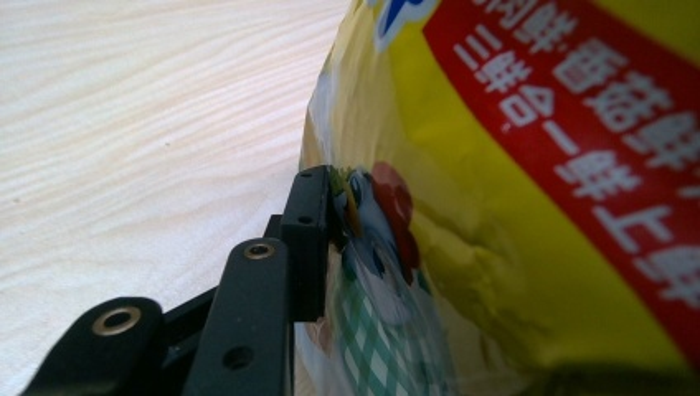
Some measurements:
What distance is the spot at 86,170 from the camera at?
A) 3.9 inches
B) 6.5 inches
=> B
How much larger is the depth of the spot at 311,193 than that of the spot at 667,276?
A) 0.7 inches
B) 2.2 inches
C) 3.8 inches
D) 1.2 inches
=> B
I'm checking: the spot at 184,339 further than 1.3 inches from the camera?
A) Yes
B) No
=> A
The spot at 86,170 from the spot at 667,276, distance?
A) 8.0 inches
B) 17.4 inches
=> A
Work out how far the spot at 311,193 is from the spot at 410,345.
A) 0.2 inches
B) 0.9 inches
C) 0.5 inches
D) 1.7 inches
=> D
Out of the spot at 410,345 and the spot at 332,139, which one is the farther away?
A) the spot at 410,345
B) the spot at 332,139
=> B
Tell me the distance from the viewpoint to the spot at 113,23.
A) 17.4 inches
B) 9.3 inches
C) 5.0 inches
=> B
Tell me how far it is between the spot at 332,139 and the spot at 113,23.
A) 5.0 inches
B) 9.2 inches
=> B
